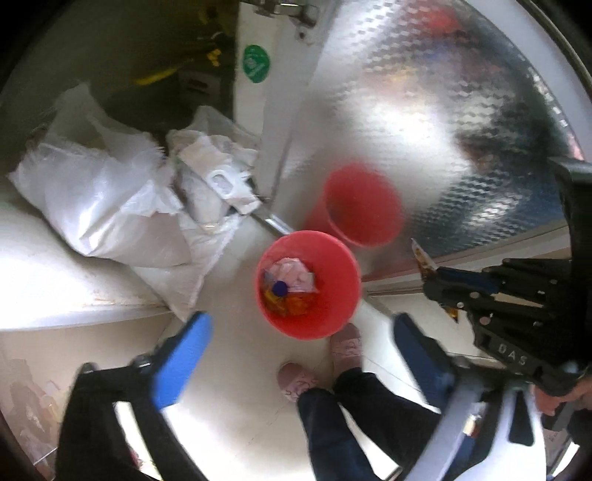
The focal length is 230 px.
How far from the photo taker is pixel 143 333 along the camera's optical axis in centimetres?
39.3

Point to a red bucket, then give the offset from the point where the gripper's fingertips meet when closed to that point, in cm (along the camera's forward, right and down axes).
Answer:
(333,315), offset (37.0, 7.8, 11.6)

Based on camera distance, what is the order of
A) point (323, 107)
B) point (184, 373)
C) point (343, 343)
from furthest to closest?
point (343, 343)
point (323, 107)
point (184, 373)

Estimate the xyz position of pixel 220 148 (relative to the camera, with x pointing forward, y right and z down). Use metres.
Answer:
(0.348, -0.136, -0.175)

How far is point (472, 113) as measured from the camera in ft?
0.384

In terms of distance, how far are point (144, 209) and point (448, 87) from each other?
352 mm

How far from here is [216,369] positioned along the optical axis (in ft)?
1.871

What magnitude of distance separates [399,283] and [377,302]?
0.207 m

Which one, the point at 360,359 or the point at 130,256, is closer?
the point at 130,256

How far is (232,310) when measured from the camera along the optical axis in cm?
61.7

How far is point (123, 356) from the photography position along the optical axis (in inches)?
13.00

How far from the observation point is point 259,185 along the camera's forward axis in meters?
0.462

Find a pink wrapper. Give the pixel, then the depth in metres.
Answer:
[292, 276], 0.614 metres

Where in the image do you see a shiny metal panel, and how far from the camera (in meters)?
[444,110], 0.135 meters

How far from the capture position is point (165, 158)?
280 millimetres

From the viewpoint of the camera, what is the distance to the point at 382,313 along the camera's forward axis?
69.4 centimetres

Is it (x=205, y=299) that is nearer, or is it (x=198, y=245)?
(x=198, y=245)

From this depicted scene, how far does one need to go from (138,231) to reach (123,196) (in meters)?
0.074

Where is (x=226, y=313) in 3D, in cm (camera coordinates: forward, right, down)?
(61.2, -21.0, 18.4)

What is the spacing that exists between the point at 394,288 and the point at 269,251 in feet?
0.994
